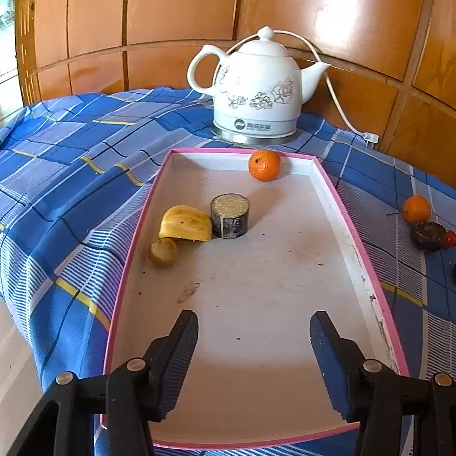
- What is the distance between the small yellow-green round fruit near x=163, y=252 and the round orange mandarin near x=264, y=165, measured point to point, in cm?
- Around 15.5 cm
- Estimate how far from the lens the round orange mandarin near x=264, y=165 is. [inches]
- Around 10.9 in
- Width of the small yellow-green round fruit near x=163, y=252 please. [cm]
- Around 2.2 cm
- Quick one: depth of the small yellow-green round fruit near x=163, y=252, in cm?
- Around 18.7 cm
